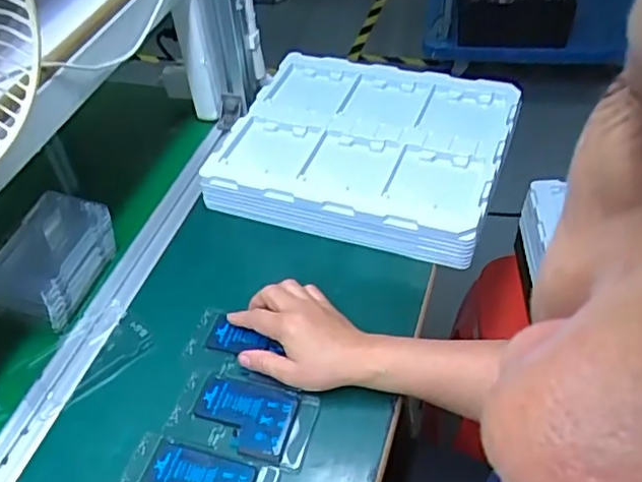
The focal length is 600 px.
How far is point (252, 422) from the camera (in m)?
0.53
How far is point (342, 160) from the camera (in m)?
0.70
